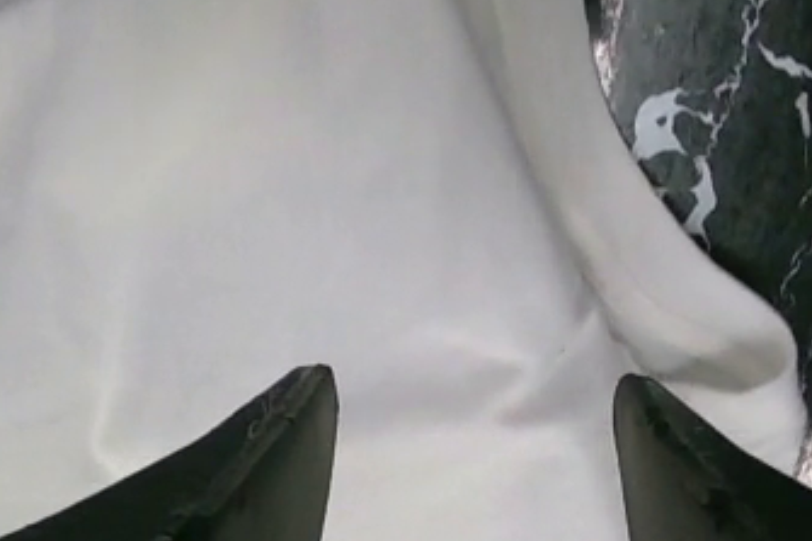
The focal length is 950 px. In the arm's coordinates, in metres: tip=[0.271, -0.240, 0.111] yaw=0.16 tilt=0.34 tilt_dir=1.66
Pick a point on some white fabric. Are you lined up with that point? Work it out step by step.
White fabric: pixel (243, 107)
Where the gripper would land: (469, 215)
Error right in the image ≈ -0.048 m
Error up in the image ≈ 0.023 m
Image right, in the arm's axes = (cos(yaw), sin(yaw)) = (cos(0.16), sin(0.16)) = (0.987, 0.159)
Image up, in the arm's axes = (-sin(yaw), cos(yaw)) = (-0.159, 0.987)
Move = error right × image right + error up × image up = -0.048 × (0.987, 0.159) + 0.023 × (-0.159, 0.987) = (-0.051, 0.015) m
Target = tip + move = (0.271, -0.240) + (-0.051, 0.015) = (0.220, -0.225) m
Length of the move = √((-0.051)² + 0.015²) = 0.053 m
Lined up (within 0.02 m)? 0.053 ≥ 0.02, so no
